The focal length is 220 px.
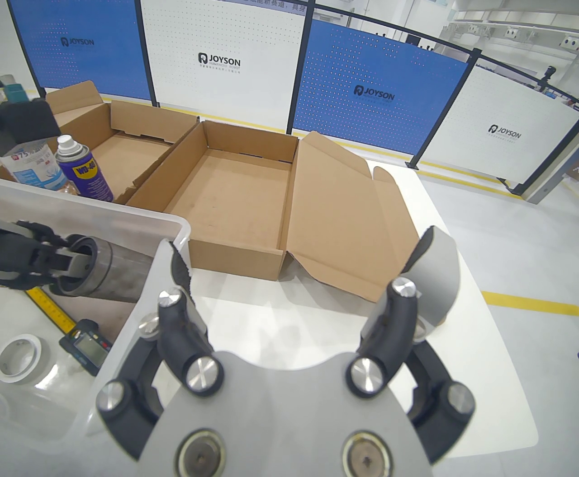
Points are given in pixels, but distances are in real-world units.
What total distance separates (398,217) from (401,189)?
0.121 metres

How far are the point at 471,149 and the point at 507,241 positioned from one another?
1087mm

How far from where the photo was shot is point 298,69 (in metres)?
1.945

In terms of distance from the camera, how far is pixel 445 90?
1.891 m

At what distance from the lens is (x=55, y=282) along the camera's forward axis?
14.3 centimetres

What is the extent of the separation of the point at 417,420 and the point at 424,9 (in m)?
3.347

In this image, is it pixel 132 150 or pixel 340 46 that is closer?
pixel 132 150

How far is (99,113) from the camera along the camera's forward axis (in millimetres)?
435

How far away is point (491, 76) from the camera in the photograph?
173.8 cm

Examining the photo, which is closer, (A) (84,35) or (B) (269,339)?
(B) (269,339)

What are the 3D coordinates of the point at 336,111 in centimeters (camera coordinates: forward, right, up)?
(218.8, 48.2, 121.0)

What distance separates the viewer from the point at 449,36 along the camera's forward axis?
2.150 meters

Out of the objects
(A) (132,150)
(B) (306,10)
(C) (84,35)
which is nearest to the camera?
(A) (132,150)

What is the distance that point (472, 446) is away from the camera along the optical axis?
8.20 inches

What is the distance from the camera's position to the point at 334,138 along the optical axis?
2.403 metres

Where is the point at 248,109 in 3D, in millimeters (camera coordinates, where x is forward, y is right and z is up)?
(2275, -434, 1280)

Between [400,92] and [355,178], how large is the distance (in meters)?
2.107
